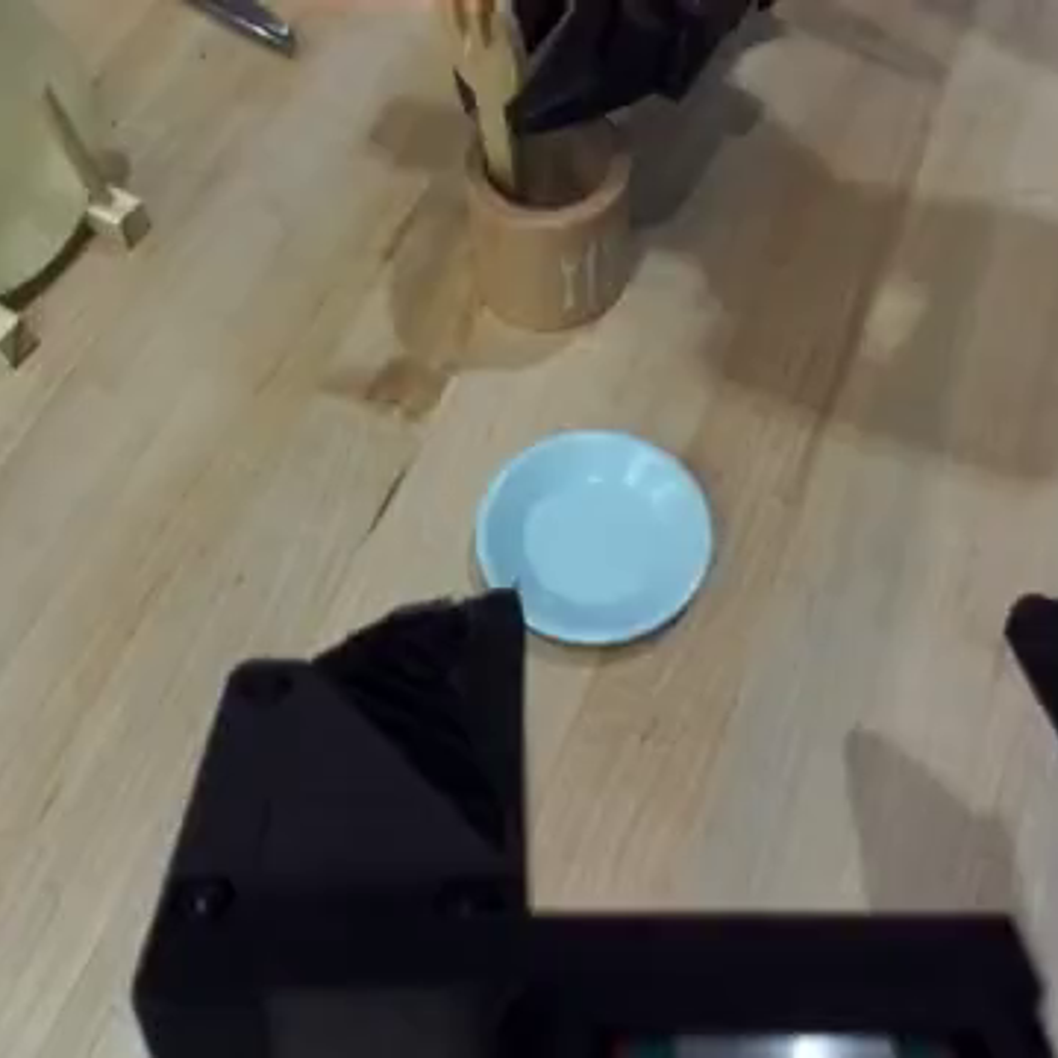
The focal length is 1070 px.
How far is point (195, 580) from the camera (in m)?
0.366
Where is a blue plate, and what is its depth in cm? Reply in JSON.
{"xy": [595, 536], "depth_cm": 36.5}
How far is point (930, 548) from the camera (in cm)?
36.2
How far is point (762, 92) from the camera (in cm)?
46.1
